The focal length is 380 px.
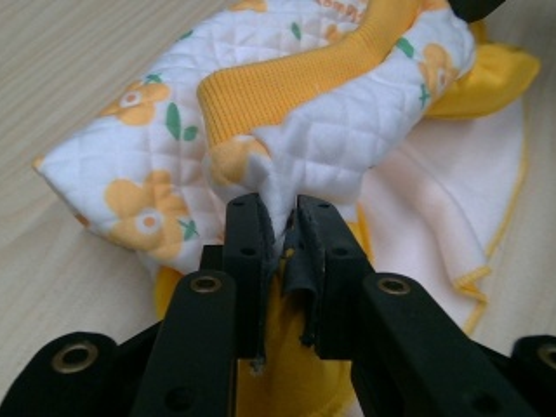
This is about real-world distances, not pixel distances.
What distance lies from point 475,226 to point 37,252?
187 mm

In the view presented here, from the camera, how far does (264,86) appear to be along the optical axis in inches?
4.06

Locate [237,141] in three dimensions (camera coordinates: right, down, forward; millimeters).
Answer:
(-11, -17, 97)

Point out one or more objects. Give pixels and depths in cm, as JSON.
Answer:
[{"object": "garment", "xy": [287, 113], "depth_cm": 10.0}]

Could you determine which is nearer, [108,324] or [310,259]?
[310,259]

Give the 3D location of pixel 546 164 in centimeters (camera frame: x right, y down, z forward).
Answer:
(13.3, -2.2, 19.8)

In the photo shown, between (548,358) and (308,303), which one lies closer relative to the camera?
(548,358)

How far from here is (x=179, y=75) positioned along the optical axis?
0.122m

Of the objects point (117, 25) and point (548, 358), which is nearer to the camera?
point (548, 358)

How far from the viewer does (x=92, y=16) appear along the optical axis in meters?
0.221

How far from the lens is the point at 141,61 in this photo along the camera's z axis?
0.205 meters

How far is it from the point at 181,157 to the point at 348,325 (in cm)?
6.7

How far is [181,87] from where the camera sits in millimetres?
119

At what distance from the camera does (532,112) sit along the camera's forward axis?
0.216 m

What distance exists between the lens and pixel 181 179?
110 mm

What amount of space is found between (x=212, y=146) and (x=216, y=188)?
1.1cm

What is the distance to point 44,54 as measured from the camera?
0.657 feet
